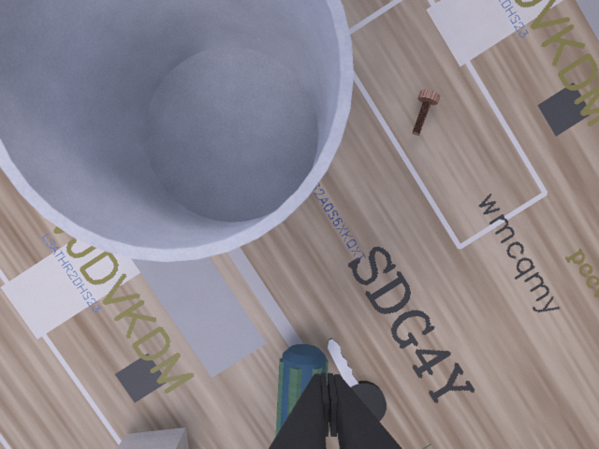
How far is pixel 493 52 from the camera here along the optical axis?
19.4 centimetres

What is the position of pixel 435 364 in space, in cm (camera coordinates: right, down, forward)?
(6.9, 7.0, 20.5)

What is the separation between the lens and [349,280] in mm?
202

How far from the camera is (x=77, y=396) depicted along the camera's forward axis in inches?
8.06

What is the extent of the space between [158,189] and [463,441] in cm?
19.6

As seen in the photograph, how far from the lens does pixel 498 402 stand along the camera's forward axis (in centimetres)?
20.6

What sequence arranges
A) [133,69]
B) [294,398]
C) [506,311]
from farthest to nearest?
[506,311] > [294,398] > [133,69]

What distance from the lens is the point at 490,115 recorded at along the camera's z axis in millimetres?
196

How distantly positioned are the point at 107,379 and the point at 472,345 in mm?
184

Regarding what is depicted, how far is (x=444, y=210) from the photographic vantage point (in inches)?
7.85

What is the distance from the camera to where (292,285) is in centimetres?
20.2

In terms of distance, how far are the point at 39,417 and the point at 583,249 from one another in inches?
11.20

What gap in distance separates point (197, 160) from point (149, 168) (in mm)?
22

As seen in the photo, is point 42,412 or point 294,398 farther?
point 42,412

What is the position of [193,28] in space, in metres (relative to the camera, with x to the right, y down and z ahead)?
(-0.043, -0.079, 0.165)

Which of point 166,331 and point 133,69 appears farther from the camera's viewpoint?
point 166,331

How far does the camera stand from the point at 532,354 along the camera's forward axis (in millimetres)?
205
